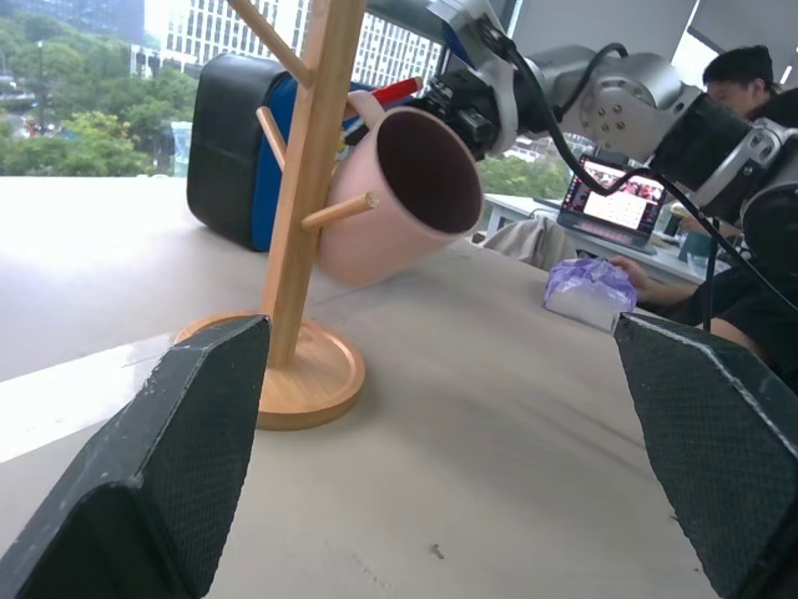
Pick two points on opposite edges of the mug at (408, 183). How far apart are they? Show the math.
True size ≈ 9.7 cm
Edges: (389, 275), (423, 113)
Size in pixels = √((423 − 389)² + (275 − 113)²) = 166 px
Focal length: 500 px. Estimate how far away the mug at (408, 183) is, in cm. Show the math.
Distance from the camera = focal length × true size ÷ size in pixels = 500 × 9.7 ÷ 166 = 29.2 cm
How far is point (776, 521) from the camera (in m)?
0.061
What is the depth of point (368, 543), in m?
0.217
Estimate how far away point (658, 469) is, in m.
0.081
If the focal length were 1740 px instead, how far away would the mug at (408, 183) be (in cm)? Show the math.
Distance from the camera = focal length × true size ÷ size in pixels = 1740 × 9.7 ÷ 166 = 101.7 cm
